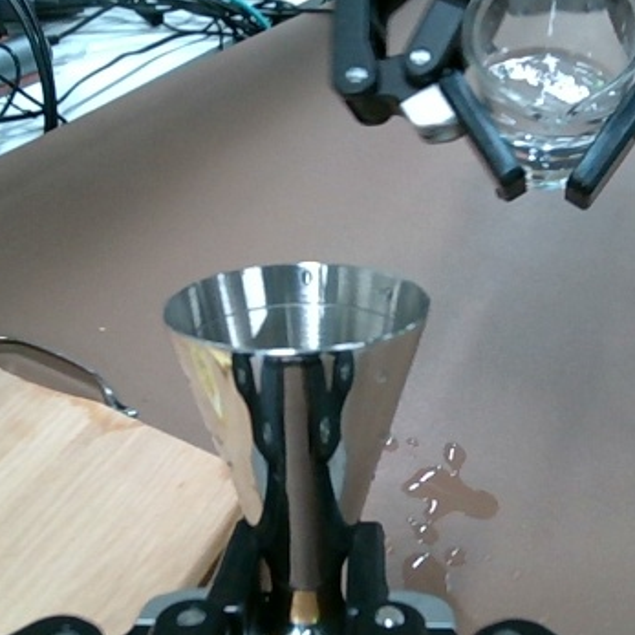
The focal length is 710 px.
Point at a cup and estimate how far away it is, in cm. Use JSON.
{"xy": [559, 30], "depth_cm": 21.0}
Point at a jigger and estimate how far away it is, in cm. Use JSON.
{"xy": [295, 352], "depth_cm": 10.5}
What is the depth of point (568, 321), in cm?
43.0
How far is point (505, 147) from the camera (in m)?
0.217
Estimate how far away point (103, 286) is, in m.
0.395
